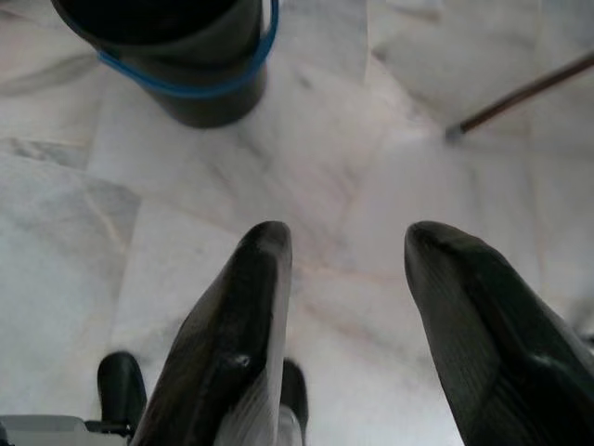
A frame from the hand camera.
depth to point (343,356): 645 mm
dist point (355,239) to point (373,428): 316 mm
lens-to-point (373,428) distance: 618 mm
real distance point (273,181) to point (343,356): 337 mm
larger camera distance point (89,283) or point (46,87): point (46,87)
